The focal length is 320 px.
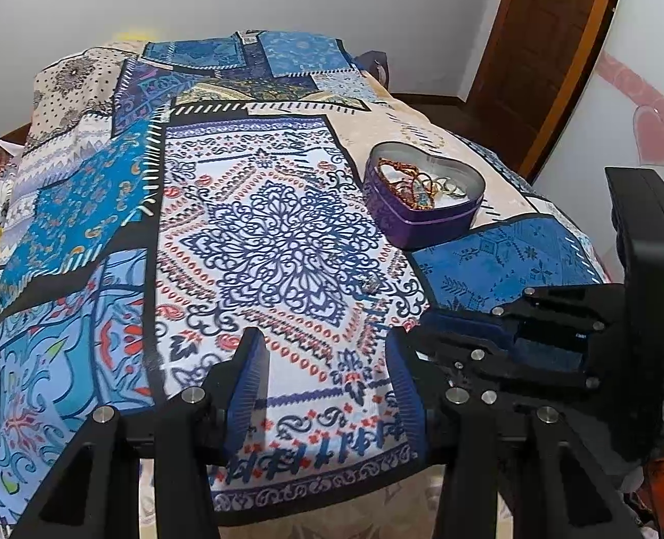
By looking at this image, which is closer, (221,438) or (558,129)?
(221,438)

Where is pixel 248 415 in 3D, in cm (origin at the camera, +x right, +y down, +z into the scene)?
(-2.6, 4.6, 8.8)

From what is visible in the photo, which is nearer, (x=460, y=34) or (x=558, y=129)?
(x=558, y=129)

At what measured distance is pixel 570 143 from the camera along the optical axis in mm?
865

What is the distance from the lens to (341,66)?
63.2cm

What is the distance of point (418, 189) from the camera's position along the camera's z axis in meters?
0.23

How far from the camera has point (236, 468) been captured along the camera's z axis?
10.3 cm

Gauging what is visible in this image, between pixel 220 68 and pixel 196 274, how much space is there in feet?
2.12

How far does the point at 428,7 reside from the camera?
1264 mm

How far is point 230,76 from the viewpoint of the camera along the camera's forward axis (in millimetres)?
575

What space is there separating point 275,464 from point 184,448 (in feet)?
0.21

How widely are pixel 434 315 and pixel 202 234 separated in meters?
0.15

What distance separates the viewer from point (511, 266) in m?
0.22

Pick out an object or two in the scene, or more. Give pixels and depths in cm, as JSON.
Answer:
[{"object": "bed", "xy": [69, 213], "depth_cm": 20.4}, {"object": "heart-shaped tin", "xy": [428, 221], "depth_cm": 20.6}, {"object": "small silver charm", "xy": [369, 286], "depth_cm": 20.0}]

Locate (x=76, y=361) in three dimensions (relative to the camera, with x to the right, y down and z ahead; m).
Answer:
(-0.117, 0.044, 0.106)

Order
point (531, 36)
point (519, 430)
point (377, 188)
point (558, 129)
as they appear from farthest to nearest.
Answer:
point (531, 36) > point (558, 129) > point (377, 188) > point (519, 430)

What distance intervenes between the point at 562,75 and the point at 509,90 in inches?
16.63

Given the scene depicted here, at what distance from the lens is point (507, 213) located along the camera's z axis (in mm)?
258
